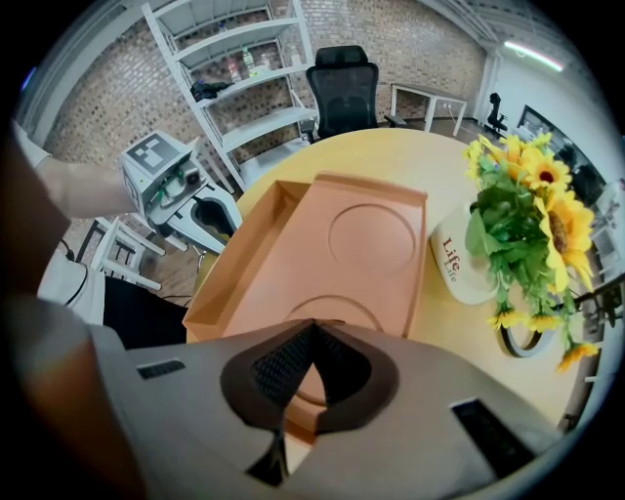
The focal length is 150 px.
Operator: How long would a straight line from the spot at (395, 260) to the spot at (288, 175) be? I need it in centimeters.
Robot: 28.1
Operator: How long would a straight line from the spot at (240, 291) to the spot at (422, 295) be? I need it in centimeters.
Robot: 22.9
Operator: How long would a straight line from the spot at (310, 113) to the spot at (437, 174) be? I need it in centimeters.
Robot: 121.6
Operator: Is the spot at (378, 229) at less than 18 centimeters from the camera?
Robot: yes
Operator: depth check: the spot at (240, 291) vs the spot at (395, 260), which is farther
Robot: spot at (240, 291)
